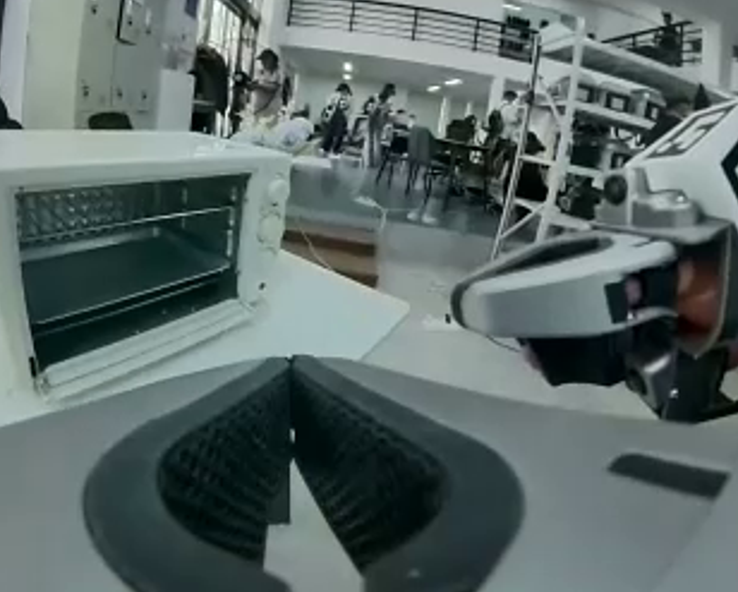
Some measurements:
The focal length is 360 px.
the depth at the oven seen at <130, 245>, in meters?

0.54

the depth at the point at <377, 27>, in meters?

4.01

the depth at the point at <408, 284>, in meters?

2.65

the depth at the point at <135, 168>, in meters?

0.32

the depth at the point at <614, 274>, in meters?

0.16

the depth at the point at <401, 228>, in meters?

3.09

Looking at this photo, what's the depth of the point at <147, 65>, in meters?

1.74

